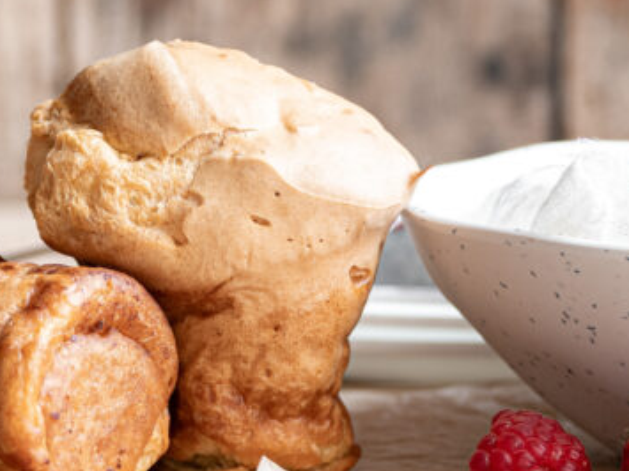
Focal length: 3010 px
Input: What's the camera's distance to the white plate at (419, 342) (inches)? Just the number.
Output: 30.3
